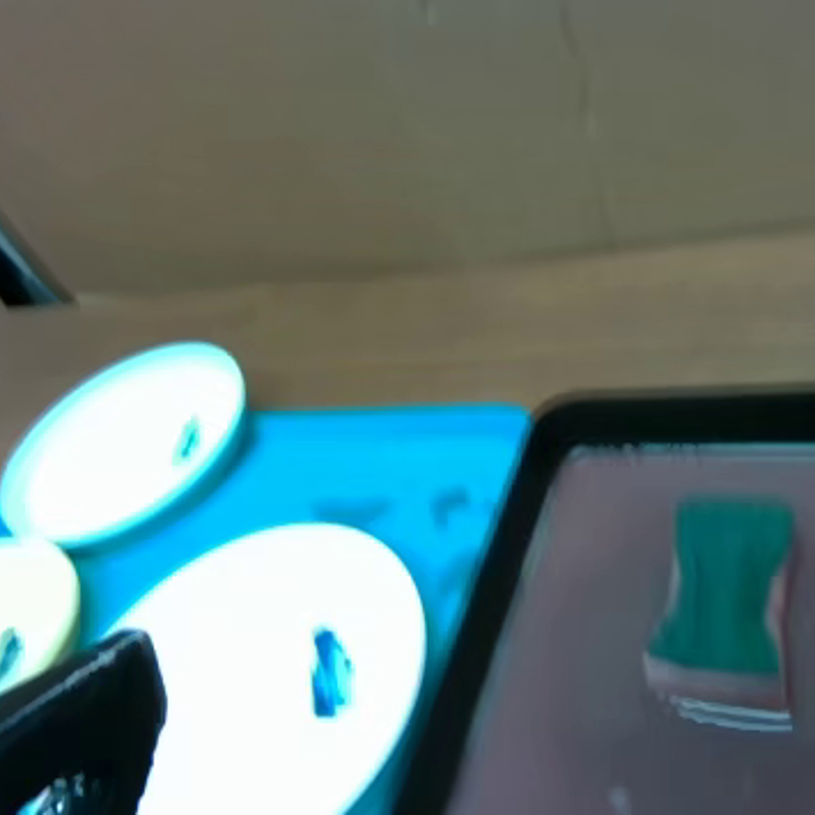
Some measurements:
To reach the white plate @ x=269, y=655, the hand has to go left.
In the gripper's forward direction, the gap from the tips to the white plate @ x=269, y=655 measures 21.7 cm.
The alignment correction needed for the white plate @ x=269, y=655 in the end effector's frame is 12.6 cm left and 20.5 cm down.
